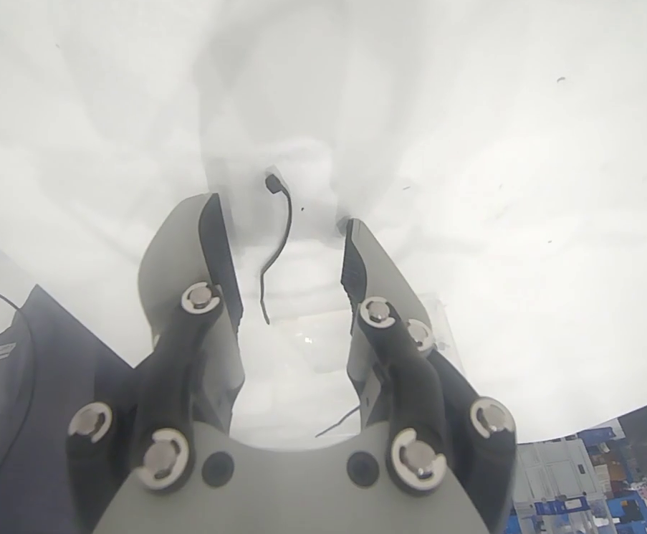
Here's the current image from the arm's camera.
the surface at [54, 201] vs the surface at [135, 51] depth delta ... 3.6 cm
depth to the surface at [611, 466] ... 593.5 cm
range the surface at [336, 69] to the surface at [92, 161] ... 8.0 cm
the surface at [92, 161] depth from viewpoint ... 9.9 cm
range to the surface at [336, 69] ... 8.3 cm
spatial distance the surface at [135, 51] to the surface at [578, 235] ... 18.0 cm
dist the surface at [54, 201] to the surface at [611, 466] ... 829.8 cm
